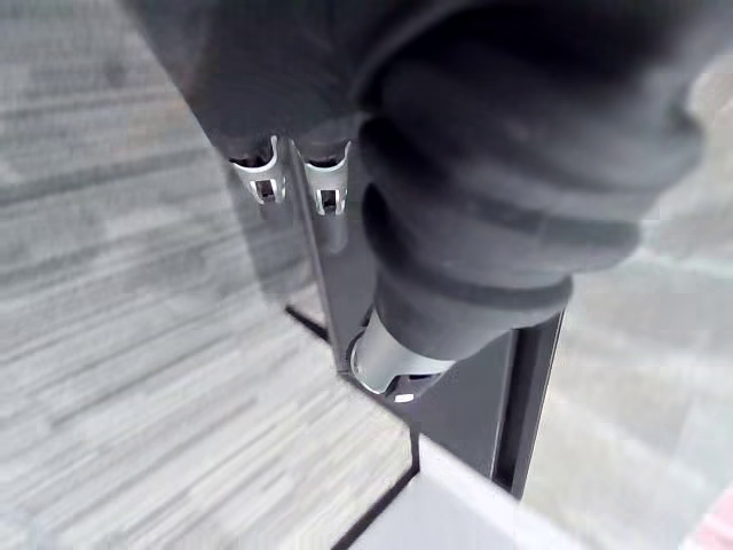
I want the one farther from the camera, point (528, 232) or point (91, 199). point (91, 199)
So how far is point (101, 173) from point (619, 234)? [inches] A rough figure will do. 26
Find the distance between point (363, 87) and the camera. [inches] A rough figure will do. 3
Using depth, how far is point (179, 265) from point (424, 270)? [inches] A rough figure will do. 27
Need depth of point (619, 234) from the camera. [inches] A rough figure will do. 3
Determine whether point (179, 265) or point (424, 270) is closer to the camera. point (424, 270)
